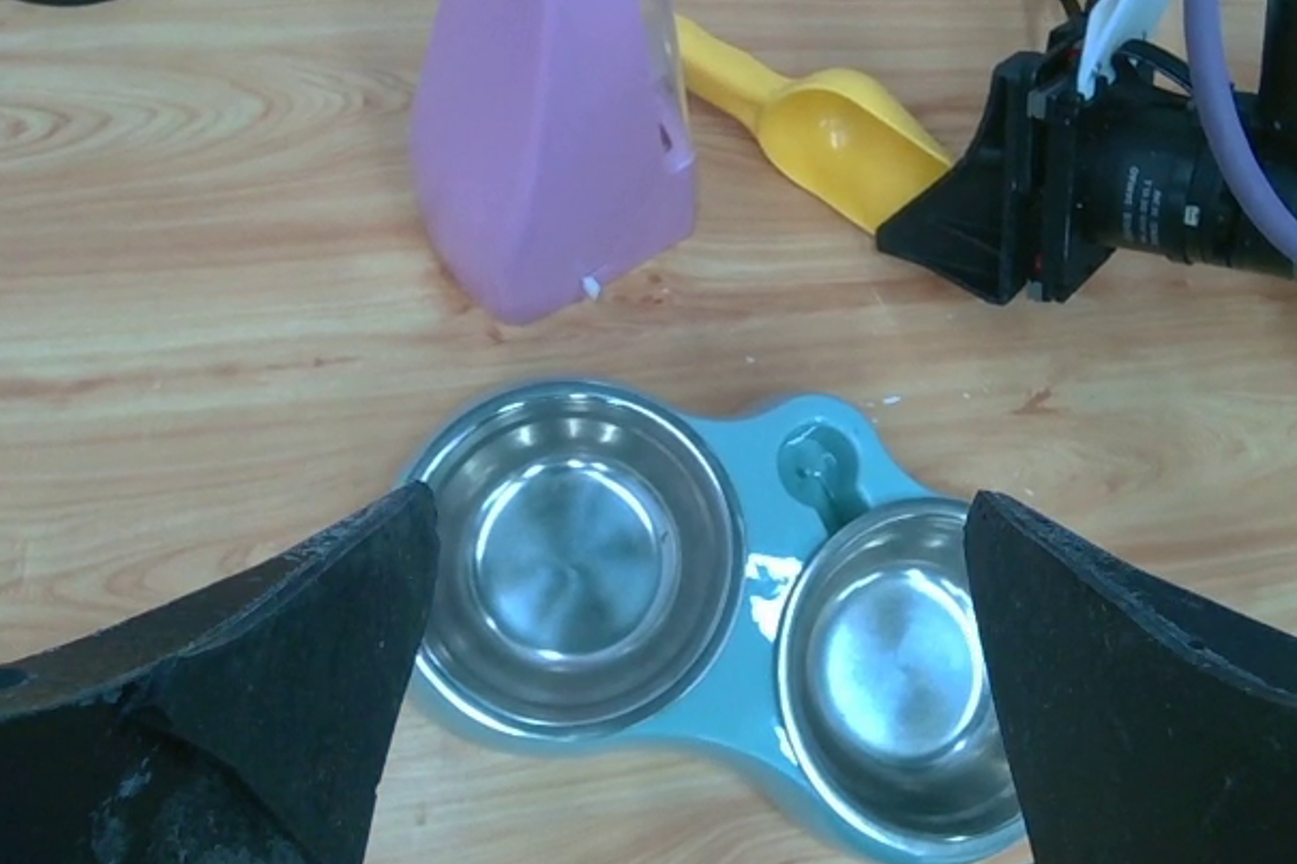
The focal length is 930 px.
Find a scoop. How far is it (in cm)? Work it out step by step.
Pixel: (847, 142)
Opposite edges: (763, 151), (832, 69)
Apparent size = sqrt((832 - 763)^2 + (151 - 69)^2) = 107 px
True size: about 5.0 cm
Distance from the camera = focal length * true size / apparent size = 930 * 5.0 / 107 = 43.5 cm
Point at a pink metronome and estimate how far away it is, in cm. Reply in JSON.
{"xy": [549, 146], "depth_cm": 31.5}
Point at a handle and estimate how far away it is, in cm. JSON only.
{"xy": [734, 82], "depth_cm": 42.7}
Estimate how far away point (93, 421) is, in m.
0.38
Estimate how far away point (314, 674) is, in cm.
10.3
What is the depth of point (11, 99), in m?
0.41
